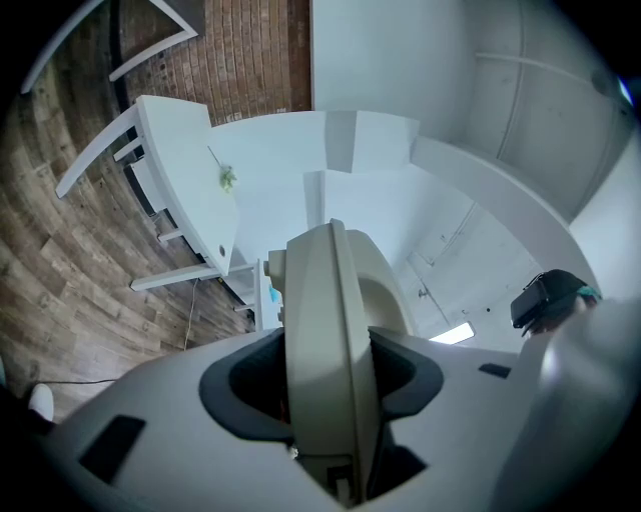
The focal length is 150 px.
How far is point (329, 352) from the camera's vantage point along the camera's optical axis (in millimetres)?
76

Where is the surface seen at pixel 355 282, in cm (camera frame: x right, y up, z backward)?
(2.3, -1.9, -9.6)

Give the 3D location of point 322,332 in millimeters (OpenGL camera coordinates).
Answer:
(1, -46, -83)

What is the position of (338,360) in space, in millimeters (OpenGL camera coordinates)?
(10, -59, -73)

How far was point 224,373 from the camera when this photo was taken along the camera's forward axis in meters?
0.05

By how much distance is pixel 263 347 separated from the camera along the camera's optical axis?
2.84 inches

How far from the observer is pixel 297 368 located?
2.83 inches

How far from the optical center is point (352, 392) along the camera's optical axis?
0.06 meters

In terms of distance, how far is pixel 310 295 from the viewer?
0.314ft

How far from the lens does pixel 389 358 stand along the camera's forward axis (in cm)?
6.5

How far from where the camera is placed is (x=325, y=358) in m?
0.07

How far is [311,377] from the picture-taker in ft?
0.23

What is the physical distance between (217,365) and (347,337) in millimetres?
67

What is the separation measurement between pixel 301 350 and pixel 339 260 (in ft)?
0.20

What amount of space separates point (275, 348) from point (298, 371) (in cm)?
2.0
